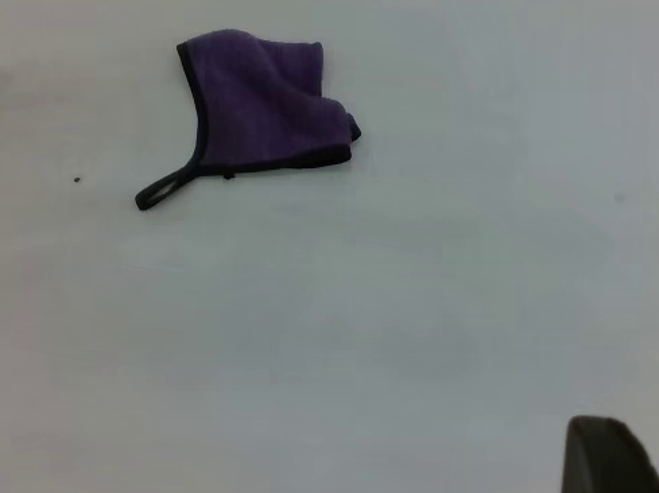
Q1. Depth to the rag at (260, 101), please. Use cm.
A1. 59.3cm

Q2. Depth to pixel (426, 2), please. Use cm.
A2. 65.7cm

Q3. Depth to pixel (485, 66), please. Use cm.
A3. 62.1cm

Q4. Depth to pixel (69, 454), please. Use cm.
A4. 46.8cm

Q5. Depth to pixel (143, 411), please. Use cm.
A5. 48.1cm

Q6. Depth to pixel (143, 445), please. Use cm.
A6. 47.0cm

